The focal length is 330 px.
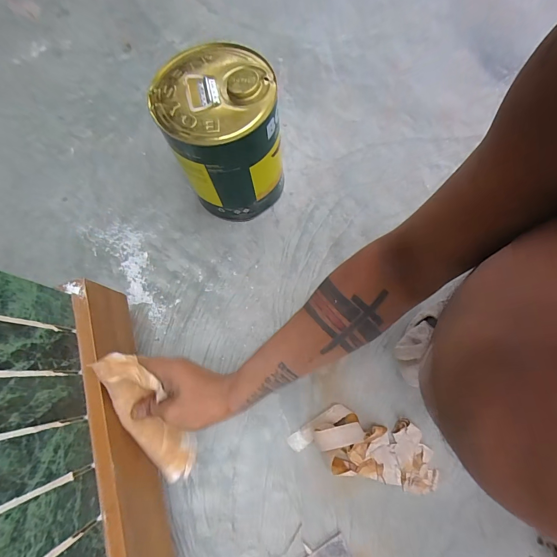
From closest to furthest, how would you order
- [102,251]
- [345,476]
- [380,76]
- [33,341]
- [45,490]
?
1. [45,490]
2. [33,341]
3. [345,476]
4. [102,251]
5. [380,76]

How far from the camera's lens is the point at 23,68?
0.69m

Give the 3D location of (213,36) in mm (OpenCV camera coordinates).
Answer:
(-146, -544, 721)

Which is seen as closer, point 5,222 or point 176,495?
point 176,495

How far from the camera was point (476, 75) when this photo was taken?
2.067ft

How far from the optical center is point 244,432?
493 millimetres

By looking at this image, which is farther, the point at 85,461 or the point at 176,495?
the point at 176,495

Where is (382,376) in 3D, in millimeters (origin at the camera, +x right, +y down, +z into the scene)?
(158, 149, 500)

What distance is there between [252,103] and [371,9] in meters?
0.52

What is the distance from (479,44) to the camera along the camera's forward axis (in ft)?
2.13

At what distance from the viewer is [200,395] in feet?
1.21

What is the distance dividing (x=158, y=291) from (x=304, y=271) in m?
0.25

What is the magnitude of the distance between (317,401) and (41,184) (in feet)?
2.08

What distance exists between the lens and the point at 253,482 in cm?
47.6

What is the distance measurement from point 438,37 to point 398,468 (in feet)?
2.64

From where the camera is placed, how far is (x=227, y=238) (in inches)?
22.60

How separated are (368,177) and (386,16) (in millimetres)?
399

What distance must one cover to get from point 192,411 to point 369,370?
0.27 m

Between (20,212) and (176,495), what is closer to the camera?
(176,495)

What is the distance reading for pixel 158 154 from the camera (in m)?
0.62

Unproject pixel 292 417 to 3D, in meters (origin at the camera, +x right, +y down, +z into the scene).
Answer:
(0.021, 0.208, 0.492)

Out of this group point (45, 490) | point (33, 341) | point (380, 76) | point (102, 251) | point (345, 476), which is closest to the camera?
point (45, 490)

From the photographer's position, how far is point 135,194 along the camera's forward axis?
0.61 metres
